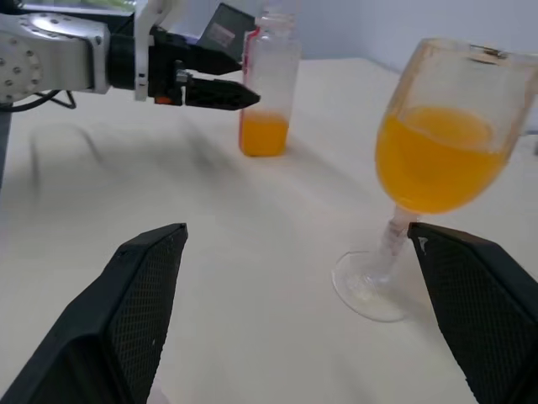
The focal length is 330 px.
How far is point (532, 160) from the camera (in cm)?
47.6
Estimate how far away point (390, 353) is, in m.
0.213
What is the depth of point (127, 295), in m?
0.064
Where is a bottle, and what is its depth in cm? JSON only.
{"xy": [271, 56], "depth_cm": 32.7}
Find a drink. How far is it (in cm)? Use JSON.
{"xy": [435, 162], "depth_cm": 17.0}
